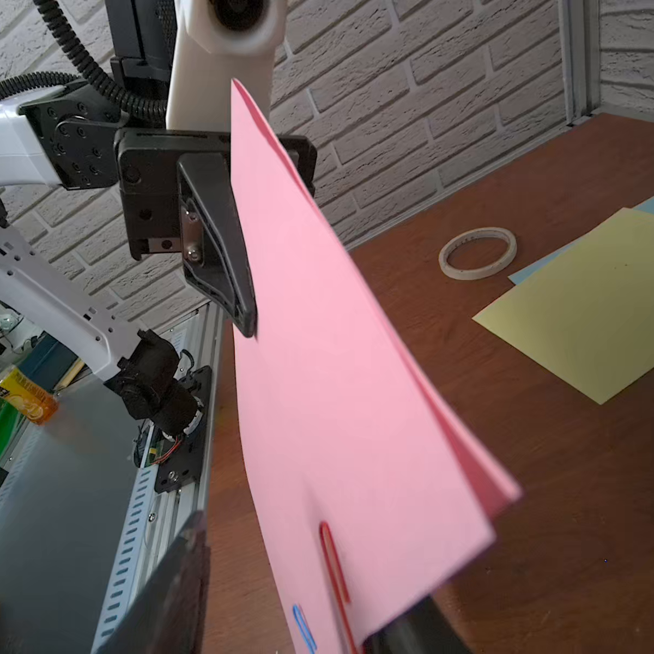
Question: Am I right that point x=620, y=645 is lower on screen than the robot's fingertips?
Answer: Yes.

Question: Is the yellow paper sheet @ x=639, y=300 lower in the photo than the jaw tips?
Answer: No.

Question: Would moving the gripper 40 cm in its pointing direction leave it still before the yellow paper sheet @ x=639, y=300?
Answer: No.

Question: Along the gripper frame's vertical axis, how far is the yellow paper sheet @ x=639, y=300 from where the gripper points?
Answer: Down: 4.8 cm.

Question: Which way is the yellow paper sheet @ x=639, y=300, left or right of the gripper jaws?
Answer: Right.

